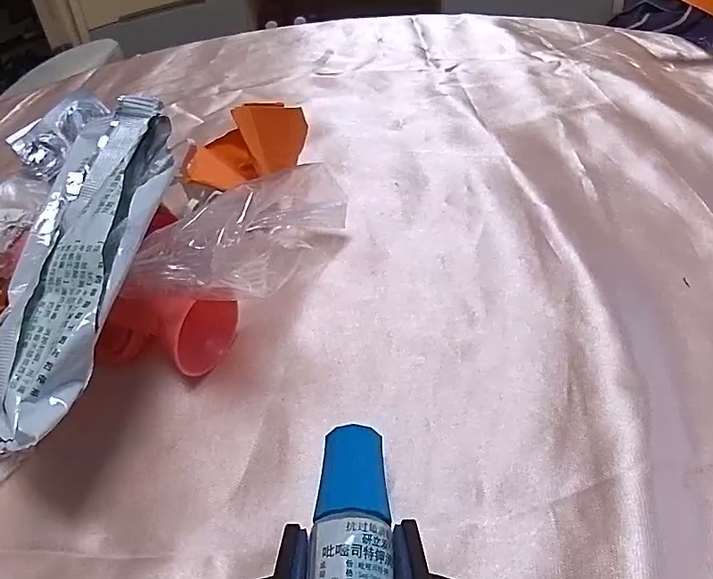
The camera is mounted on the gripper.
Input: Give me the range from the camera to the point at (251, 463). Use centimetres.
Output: approx. 14.0 centimetres
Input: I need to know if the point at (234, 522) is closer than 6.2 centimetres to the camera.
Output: no
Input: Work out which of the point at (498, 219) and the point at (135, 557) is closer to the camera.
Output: the point at (135, 557)
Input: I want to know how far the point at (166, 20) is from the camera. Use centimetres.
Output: approx. 133.6 centimetres
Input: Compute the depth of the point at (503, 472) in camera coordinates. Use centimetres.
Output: approx. 13.0 centimetres
